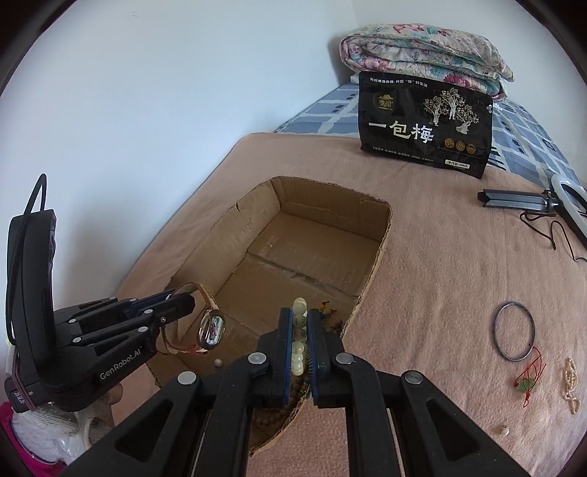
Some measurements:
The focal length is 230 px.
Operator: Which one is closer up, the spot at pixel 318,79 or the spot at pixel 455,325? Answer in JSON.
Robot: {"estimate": "spot at pixel 455,325"}
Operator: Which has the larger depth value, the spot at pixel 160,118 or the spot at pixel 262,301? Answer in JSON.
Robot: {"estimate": "spot at pixel 160,118"}
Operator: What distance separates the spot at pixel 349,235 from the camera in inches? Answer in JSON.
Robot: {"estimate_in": 10.5}
